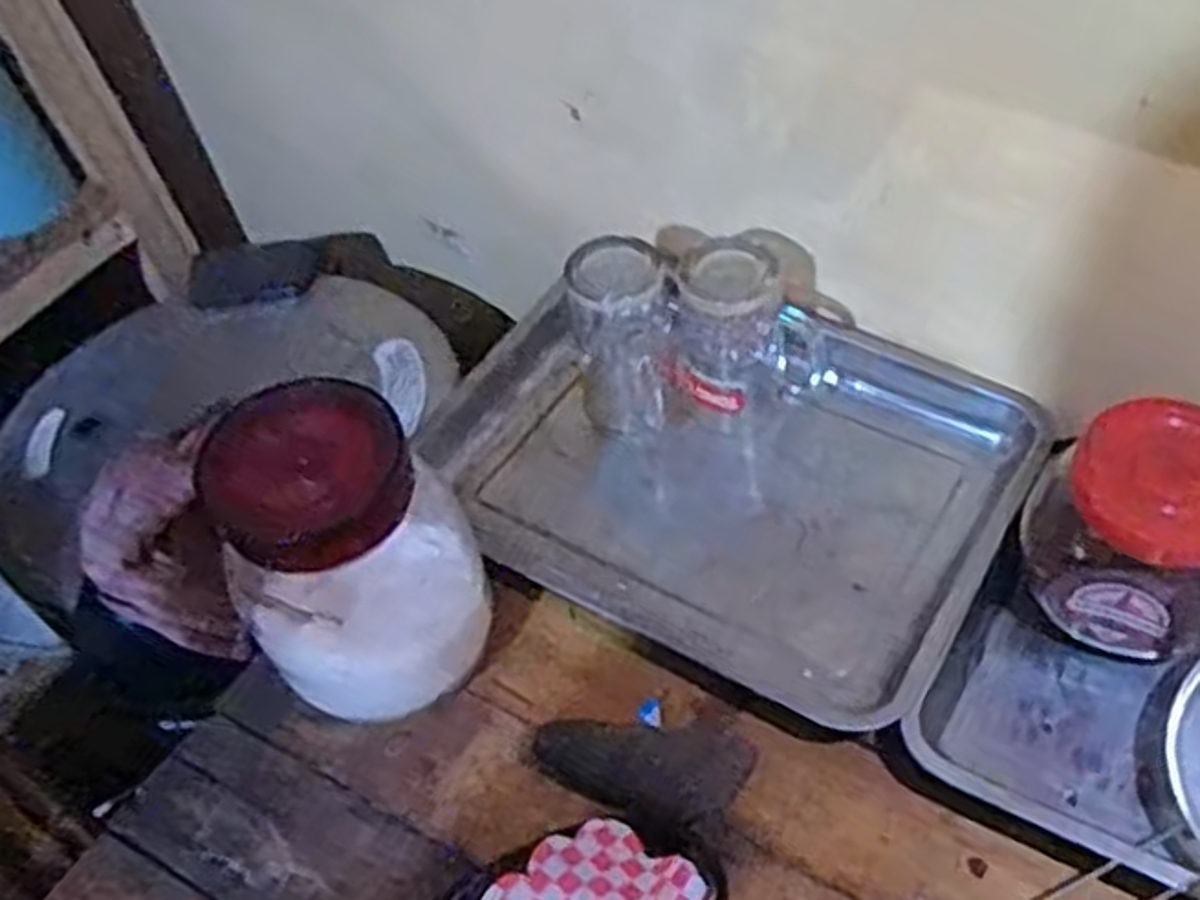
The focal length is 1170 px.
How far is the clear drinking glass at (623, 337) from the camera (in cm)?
80.5
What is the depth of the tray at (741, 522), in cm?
79.3
